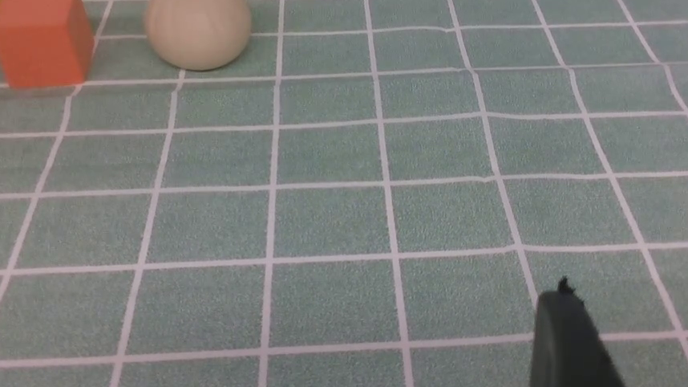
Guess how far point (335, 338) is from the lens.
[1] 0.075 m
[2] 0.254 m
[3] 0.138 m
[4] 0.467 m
2
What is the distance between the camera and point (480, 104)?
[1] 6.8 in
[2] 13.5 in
2
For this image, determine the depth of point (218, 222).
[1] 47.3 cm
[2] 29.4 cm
2
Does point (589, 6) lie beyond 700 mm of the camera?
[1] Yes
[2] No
2
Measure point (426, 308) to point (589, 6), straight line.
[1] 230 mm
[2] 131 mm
1
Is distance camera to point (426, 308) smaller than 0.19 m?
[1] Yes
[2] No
2
